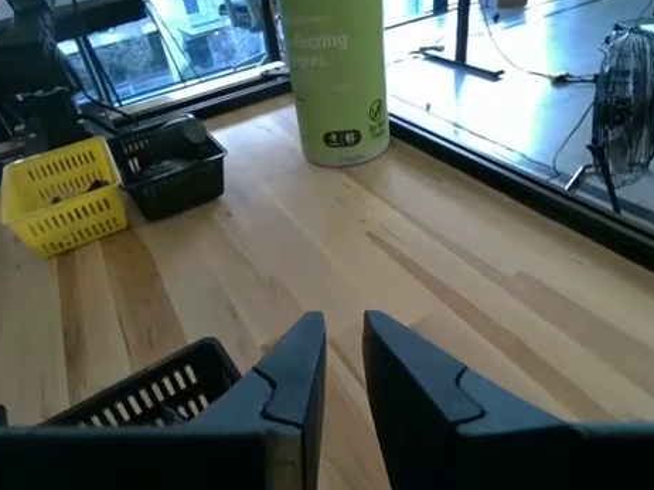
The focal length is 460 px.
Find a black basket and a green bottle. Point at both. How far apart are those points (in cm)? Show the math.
Black basket: pixel (166, 394), depth: about 26.5 cm
Green bottle: pixel (333, 20), depth: about 43.3 cm
Offset across the image: about 31.9 cm
Depth offset = 43.3 - 26.5 = 16.8 cm
Straight-line distance = sqrt(offset across the image^2 + depth offset^2) = sqrt(31.9^2 + 16.8^2) = 36.1 cm
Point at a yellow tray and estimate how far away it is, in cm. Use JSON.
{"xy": [57, 225], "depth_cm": 44.2}
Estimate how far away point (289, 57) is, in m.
0.477
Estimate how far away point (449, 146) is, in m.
0.494
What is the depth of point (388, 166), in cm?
51.4
